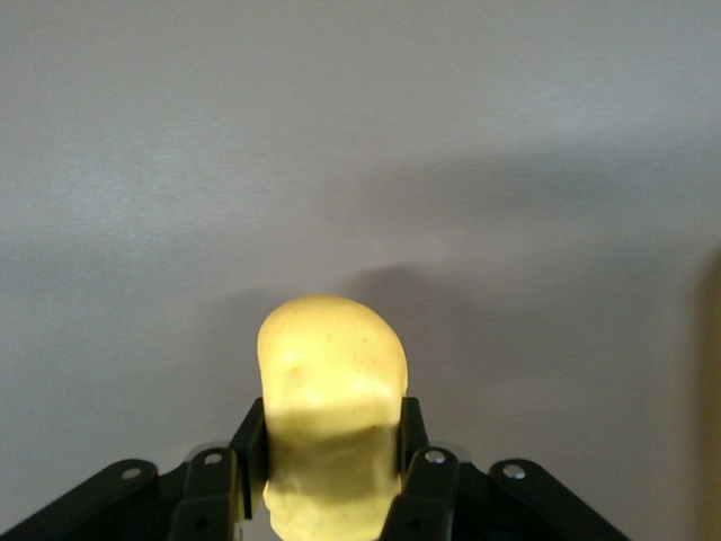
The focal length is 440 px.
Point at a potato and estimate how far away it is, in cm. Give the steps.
Position in the image: (331, 395)
Endpoints: (265, 418), (400, 418)
Span in pixels = 400 − 265 = 135 px
Actual span ≈ 4.4 cm
Depth = focal length × actual span / span in pixels = 440 × 4.4 / 135 = 14.3 cm
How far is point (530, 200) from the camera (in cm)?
20.4
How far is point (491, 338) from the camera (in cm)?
21.7
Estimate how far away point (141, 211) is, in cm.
20.8
